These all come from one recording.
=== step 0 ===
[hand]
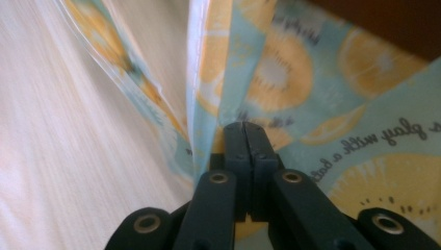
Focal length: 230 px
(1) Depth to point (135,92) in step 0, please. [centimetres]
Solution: 12 cm
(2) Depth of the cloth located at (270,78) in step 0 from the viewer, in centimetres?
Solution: 11 cm
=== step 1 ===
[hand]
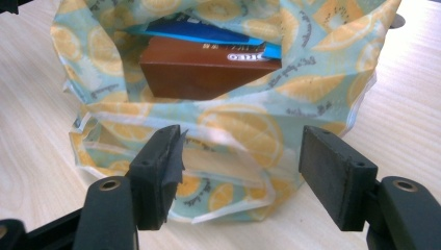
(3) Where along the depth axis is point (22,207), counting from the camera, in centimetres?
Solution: 19 cm
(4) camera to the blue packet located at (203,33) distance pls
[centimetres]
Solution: 23 cm
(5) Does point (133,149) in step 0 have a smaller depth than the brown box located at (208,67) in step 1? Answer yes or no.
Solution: yes
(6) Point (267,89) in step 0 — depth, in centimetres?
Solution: 11 cm
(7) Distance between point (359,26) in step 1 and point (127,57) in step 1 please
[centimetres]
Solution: 24 cm
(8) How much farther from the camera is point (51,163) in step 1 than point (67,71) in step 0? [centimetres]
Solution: 9 cm
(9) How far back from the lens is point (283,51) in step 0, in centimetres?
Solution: 11 cm
